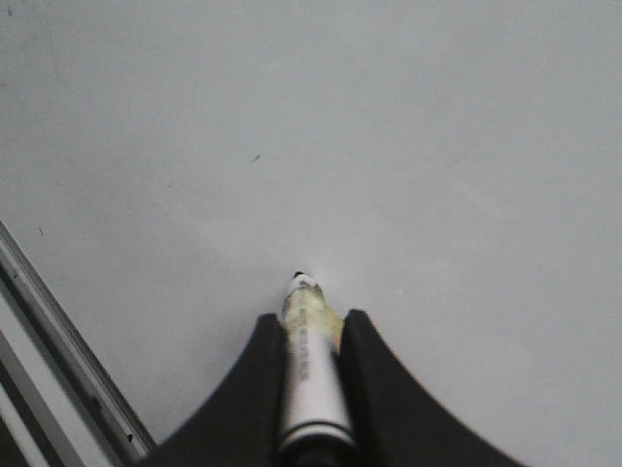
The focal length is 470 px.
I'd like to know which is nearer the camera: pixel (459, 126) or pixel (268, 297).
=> pixel (459, 126)
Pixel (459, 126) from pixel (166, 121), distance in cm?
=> ~13.4 cm
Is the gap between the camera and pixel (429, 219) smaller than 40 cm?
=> yes
